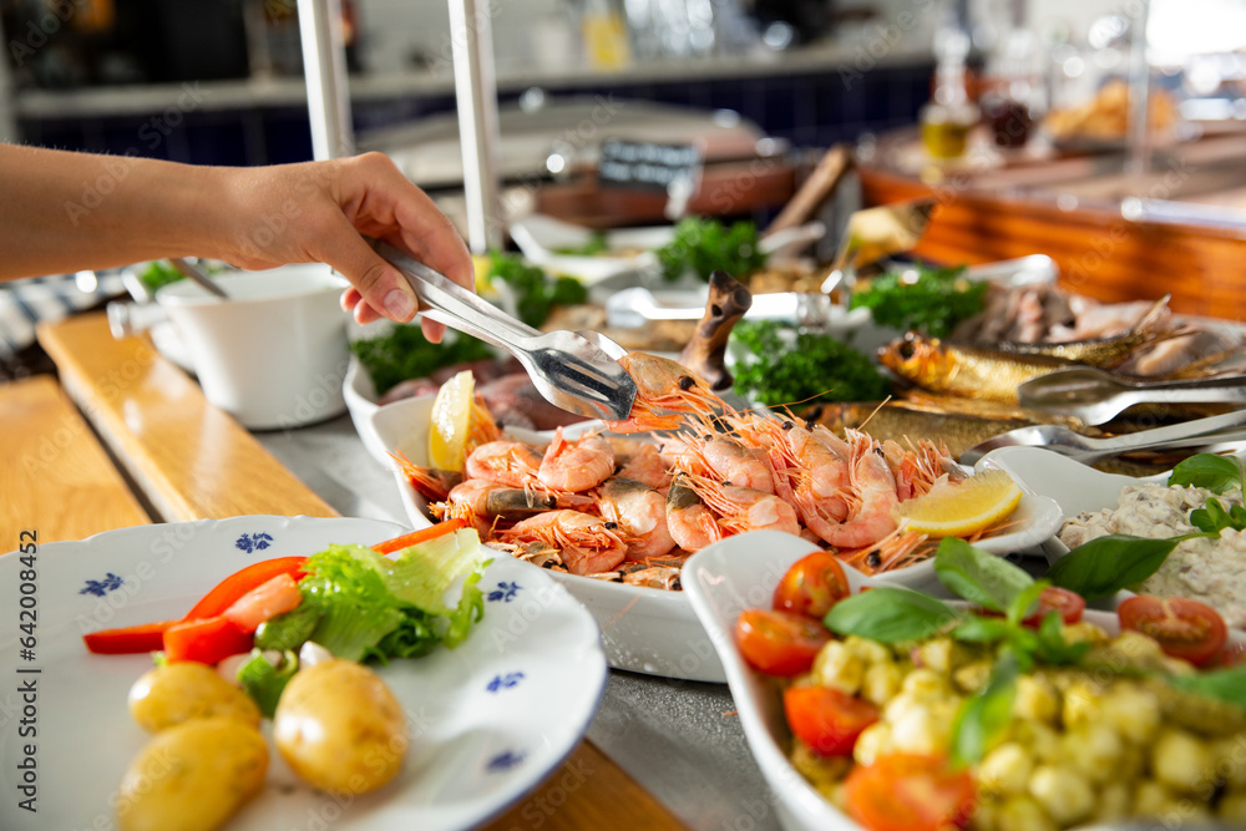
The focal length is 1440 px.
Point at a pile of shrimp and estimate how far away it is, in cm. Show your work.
Location: (684, 487)
Opposite edges: (415, 487), (958, 477)
Size in the image = √((958 − 415)² + (487 − 477)²) = 543 px
True size ≈ 28.7 cm
Distance from the camera = focal length × true size ÷ size in the image = 1440 × 28.7 ÷ 543 = 76.1 cm
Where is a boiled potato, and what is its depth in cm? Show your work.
Location: (340, 728)
Opposite edges: (290, 680), (391, 778)
Size in the image = √((391 − 290)² + (778 − 680)²) = 141 px
True size ≈ 5.6 cm
Distance from the camera = focal length × true size ÷ size in the image = 1440 × 5.6 ÷ 141 = 57.2 cm
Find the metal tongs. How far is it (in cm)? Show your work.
Location: (538, 353)
Opposite edges: (369, 241), (631, 403)
Size in the image = √((631 − 369)² + (403 − 241)²) = 308 px
True size ≈ 17.2 cm
Distance from the camera = focal length × true size ÷ size in the image = 1440 × 17.2 ÷ 308 = 80.4 cm
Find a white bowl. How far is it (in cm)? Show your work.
Location: (266, 344)
Opposite edges: (161, 289), (340, 381)
Size in the image = √((340 − 161)² + (381 − 289)²) = 201 px
True size ≈ 15.2 cm
Distance from the camera = focal length × true size ÷ size in the image = 1440 × 15.2 ÷ 201 = 108.9 cm
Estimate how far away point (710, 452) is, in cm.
76.2
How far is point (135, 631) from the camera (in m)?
0.69
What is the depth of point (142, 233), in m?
0.87
